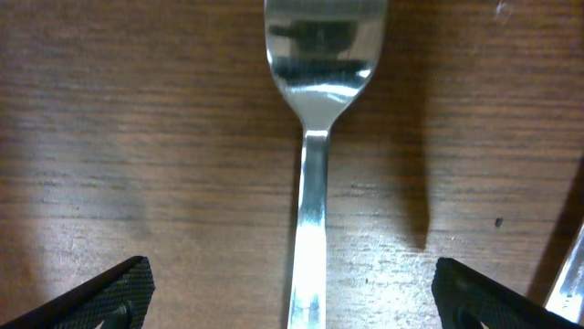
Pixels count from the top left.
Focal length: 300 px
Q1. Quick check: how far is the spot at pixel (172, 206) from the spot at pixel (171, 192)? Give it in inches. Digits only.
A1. 0.2

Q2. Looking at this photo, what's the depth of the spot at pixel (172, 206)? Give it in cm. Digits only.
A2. 10.2

